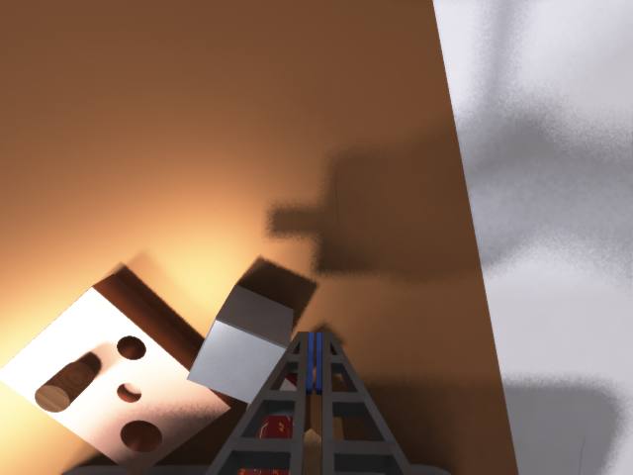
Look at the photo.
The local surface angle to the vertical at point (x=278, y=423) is 0°.
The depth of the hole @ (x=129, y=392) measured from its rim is 0.005 m.
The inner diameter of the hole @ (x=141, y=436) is 0.026 m.
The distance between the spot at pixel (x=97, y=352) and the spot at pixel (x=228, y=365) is 0.084 m.
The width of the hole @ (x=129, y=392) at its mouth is 0.015 m.
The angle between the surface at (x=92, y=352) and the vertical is 90°.
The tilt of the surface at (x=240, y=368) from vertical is 90°.
